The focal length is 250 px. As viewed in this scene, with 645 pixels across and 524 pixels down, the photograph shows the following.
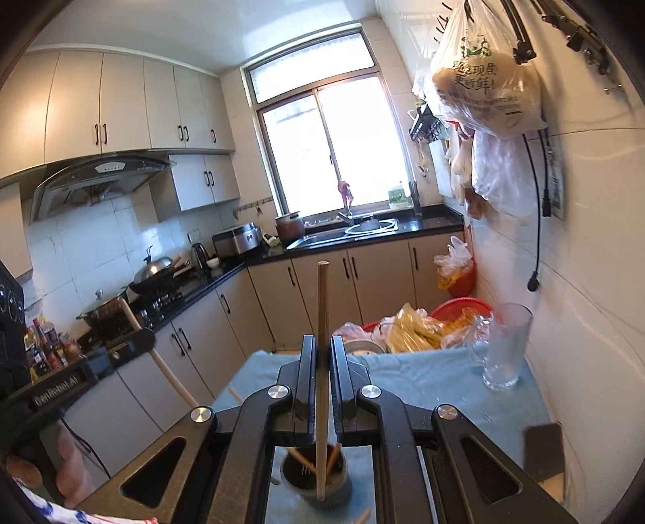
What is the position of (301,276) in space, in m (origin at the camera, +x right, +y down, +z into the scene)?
(-0.110, -0.014, 1.610)

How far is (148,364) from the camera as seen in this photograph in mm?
876

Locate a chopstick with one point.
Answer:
(323, 315)

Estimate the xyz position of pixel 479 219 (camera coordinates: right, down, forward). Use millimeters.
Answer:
(653, -238, 827)

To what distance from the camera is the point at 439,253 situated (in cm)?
128.6

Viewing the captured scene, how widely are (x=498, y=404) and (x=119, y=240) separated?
6.314 feet

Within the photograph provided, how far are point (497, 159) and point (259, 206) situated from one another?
194.6 centimetres

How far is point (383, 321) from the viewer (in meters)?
0.91

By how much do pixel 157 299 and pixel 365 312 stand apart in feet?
4.16

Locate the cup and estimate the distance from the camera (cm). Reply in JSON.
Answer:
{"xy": [310, 478], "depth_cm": 23.7}

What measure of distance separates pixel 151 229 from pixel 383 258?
161.8 centimetres

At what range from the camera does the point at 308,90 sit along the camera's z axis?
1.65 m

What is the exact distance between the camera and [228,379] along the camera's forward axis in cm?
136.0

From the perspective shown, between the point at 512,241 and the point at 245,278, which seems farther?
the point at 245,278

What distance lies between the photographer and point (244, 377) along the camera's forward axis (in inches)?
23.30

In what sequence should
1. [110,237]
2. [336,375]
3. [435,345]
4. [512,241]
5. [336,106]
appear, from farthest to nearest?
[336,106] → [110,237] → [435,345] → [512,241] → [336,375]

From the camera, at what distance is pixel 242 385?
561 millimetres

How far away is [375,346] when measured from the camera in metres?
0.88

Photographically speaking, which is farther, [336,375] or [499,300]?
[499,300]
